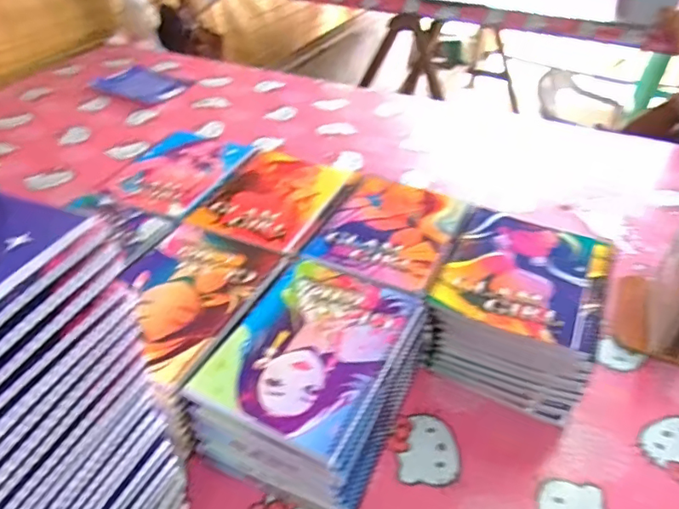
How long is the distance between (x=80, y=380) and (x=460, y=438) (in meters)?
0.404

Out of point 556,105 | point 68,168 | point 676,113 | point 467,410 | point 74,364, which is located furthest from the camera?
point 556,105

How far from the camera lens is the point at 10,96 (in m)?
1.282

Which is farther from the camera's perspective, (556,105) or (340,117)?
(556,105)

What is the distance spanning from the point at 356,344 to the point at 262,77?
995 mm

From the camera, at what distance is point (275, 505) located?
1.646ft

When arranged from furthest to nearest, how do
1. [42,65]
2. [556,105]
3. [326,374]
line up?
[556,105] → [42,65] → [326,374]

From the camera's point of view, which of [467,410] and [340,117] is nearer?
[467,410]

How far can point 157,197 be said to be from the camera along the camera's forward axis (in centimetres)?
69.6

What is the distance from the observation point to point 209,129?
3.645 ft

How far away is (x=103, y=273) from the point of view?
0.286 meters

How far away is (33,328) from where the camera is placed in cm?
25.1

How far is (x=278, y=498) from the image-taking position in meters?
0.506

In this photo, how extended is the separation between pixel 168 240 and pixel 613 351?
1.841 ft

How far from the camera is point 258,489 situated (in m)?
0.516

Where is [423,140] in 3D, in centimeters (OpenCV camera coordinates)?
(17.9, -24.4, 111.9)

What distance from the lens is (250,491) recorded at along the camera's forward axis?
20.19 inches

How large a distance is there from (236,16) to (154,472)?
6.695 ft

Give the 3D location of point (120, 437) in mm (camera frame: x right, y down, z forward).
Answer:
(-141, 118, 338)

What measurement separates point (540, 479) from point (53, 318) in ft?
1.545

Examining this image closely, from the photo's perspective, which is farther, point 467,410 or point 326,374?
point 467,410

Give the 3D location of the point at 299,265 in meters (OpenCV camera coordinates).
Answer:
(-0.045, 0.012, 0.588)

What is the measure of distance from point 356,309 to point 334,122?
68.9cm
